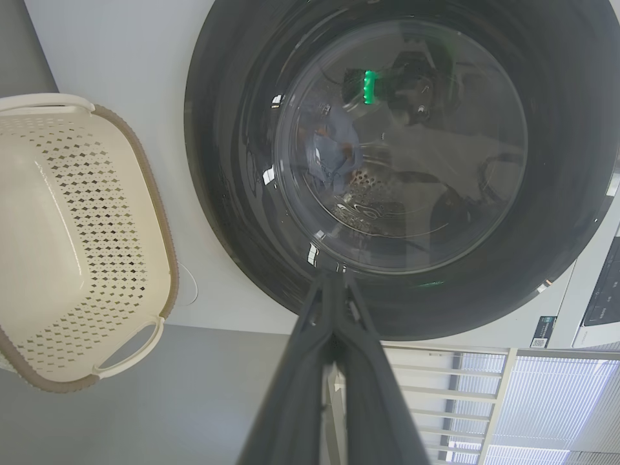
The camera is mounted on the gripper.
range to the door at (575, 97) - 0.25 metres
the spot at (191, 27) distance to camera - 0.34 metres
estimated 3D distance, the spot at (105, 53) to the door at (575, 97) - 0.50 metres
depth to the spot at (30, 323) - 0.40 metres
